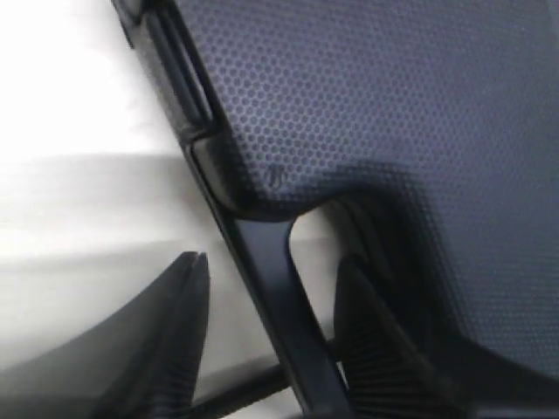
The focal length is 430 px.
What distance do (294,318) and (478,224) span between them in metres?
0.054

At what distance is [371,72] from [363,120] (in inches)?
0.44

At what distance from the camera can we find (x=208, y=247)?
0.477 ft

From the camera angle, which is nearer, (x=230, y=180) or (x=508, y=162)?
(x=230, y=180)

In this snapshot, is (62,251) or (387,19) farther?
(62,251)

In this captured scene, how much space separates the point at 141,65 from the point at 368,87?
0.237 feet

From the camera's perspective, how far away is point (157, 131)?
0.451 ft

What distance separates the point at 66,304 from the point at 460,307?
11.3cm

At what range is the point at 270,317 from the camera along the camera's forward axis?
0.113m

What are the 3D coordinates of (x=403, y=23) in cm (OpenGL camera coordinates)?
(3.0, 4.0, -10.3)

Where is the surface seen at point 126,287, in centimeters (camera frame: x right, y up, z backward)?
(-4.8, -3.1, -13.7)

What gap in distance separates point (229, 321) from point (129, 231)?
0.151 feet

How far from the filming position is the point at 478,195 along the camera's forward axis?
11.2 cm

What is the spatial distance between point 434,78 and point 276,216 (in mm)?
52

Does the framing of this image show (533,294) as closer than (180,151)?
Yes

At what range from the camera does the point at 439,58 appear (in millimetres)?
107

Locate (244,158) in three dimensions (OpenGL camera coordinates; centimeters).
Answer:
(-0.7, 0.7, -9.2)

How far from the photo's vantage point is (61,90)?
128 mm

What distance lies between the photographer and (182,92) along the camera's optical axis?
9.1cm

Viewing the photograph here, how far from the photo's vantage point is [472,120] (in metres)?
0.111

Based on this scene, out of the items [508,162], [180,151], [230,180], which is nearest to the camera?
[230,180]

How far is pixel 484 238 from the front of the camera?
0.113m

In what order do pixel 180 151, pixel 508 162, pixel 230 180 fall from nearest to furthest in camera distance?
pixel 230 180 < pixel 508 162 < pixel 180 151
